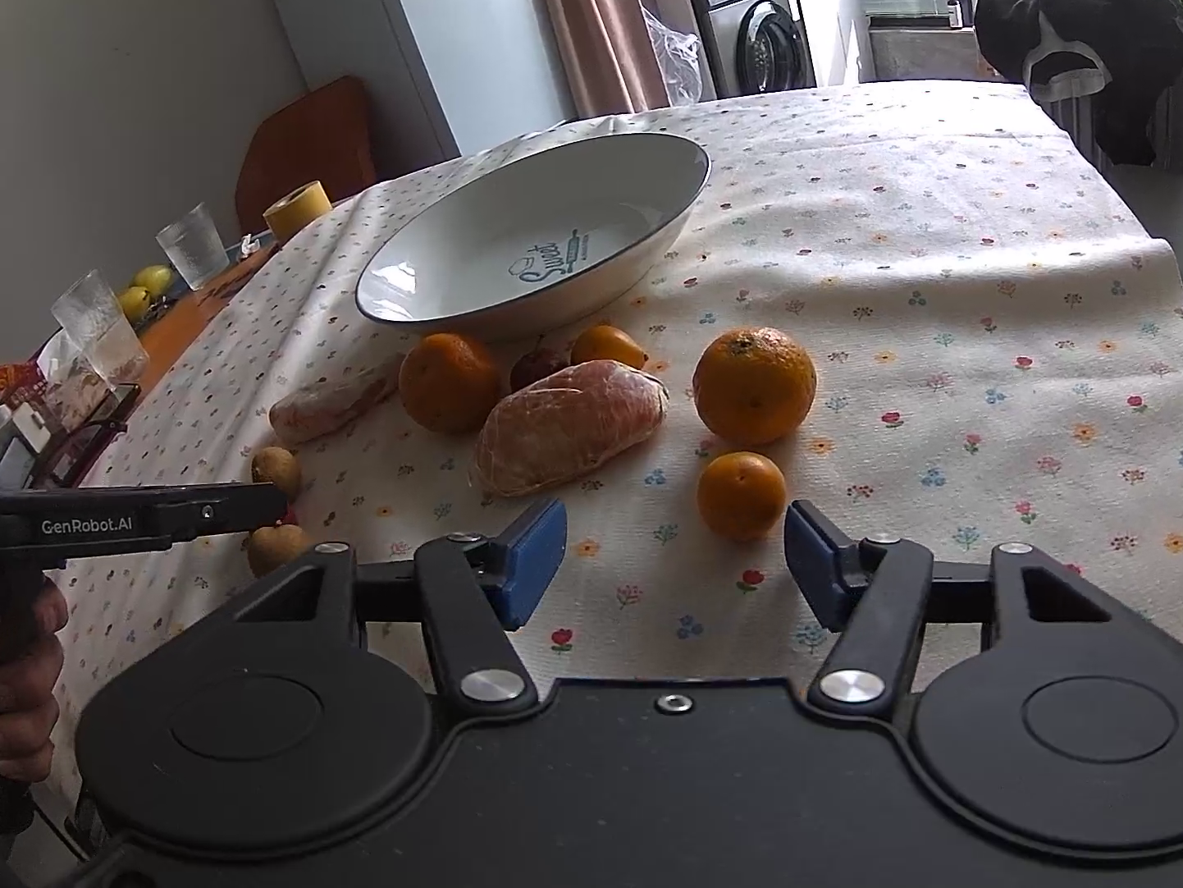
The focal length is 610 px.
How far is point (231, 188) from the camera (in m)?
1.13
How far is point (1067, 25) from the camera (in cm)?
79.3
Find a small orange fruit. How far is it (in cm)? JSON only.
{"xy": [740, 489], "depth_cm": 16.3}
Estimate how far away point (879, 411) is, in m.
0.20
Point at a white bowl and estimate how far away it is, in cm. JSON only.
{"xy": [554, 234], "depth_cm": 36.3}
